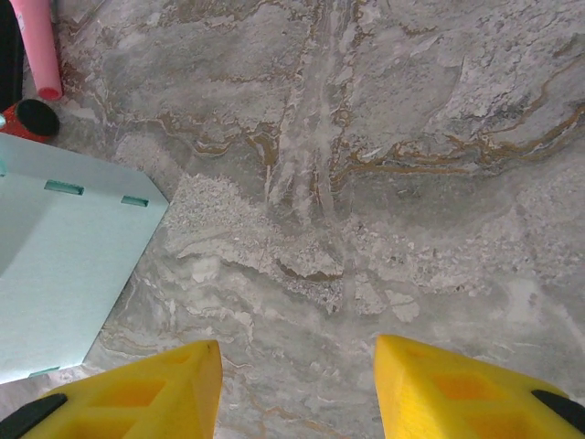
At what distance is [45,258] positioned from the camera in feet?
0.672

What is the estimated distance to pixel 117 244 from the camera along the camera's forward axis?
24.0 cm

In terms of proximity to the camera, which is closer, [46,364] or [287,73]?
[287,73]

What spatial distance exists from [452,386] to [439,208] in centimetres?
10.2

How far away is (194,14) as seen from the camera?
275mm

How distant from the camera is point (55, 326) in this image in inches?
9.37

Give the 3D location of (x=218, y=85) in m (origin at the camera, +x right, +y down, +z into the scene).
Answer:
(-0.053, -0.094, 0.248)

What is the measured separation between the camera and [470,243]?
15.2 cm

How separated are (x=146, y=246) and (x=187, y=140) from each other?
3.27 inches

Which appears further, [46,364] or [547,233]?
[46,364]

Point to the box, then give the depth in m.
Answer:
[63, 265], 0.217 m

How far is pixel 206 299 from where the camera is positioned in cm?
22.3

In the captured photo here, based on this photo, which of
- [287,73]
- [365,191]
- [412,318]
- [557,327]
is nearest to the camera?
[557,327]

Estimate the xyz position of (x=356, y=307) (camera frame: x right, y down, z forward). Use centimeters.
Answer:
(3.1, 4.3, 17.3)

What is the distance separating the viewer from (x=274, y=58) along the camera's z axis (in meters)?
0.225

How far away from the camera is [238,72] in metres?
0.240

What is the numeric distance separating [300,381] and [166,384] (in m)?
0.127

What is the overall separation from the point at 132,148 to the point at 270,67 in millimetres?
138
